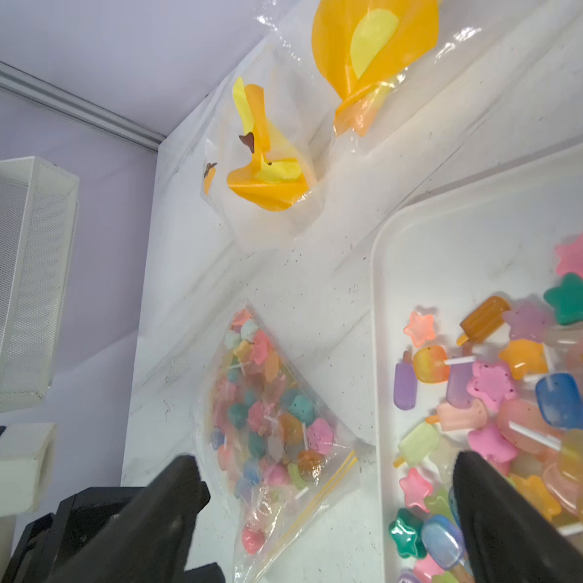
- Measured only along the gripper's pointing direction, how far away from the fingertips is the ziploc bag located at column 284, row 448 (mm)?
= 127
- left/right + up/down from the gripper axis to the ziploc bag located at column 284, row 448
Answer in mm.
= 33 left / 151 down
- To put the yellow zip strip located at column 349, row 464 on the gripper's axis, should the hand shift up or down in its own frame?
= down
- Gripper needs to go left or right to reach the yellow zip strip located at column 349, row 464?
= right
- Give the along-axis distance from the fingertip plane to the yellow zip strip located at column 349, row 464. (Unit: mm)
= 101
